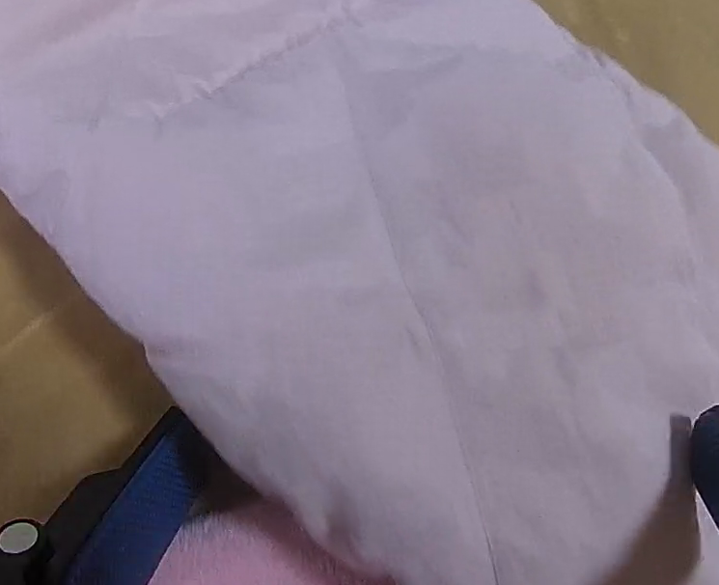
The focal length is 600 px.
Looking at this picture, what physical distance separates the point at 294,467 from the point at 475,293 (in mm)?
45

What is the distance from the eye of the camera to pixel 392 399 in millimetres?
98

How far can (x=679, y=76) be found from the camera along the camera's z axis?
24.2cm

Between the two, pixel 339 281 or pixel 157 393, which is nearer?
pixel 339 281

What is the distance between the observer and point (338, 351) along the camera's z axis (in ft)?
0.319

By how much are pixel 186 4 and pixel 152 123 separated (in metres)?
0.034

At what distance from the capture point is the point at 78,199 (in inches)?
3.81

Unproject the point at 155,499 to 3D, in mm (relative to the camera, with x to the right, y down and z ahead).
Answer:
(-35, 35, 93)

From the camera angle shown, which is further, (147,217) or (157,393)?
(157,393)

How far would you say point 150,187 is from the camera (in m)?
0.099

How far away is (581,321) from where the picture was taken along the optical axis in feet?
0.369

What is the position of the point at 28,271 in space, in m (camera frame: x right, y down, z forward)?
(-0.077, -0.004, 0.123)

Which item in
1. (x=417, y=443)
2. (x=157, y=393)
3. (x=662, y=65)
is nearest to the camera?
(x=417, y=443)

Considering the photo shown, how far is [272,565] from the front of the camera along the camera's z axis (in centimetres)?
11.0

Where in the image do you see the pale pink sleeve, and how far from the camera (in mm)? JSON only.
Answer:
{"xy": [349, 217], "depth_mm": 108}

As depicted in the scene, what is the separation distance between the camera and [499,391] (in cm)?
10.2

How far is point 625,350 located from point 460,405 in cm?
3.9

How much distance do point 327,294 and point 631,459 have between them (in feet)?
0.216
